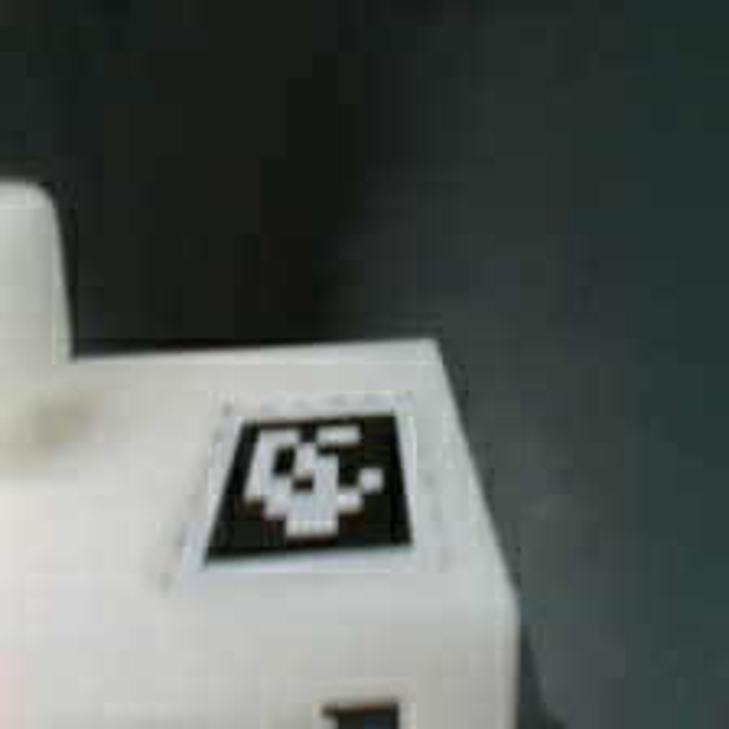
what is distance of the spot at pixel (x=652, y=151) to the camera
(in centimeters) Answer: 12.4 centimeters
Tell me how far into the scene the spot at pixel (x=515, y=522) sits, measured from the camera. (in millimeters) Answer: 144 millimeters
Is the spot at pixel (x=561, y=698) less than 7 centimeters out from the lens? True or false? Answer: false
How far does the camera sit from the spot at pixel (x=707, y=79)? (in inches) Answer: 4.8 inches
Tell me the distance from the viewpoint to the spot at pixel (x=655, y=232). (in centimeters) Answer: 12.8 centimeters
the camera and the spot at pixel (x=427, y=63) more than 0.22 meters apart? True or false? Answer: false
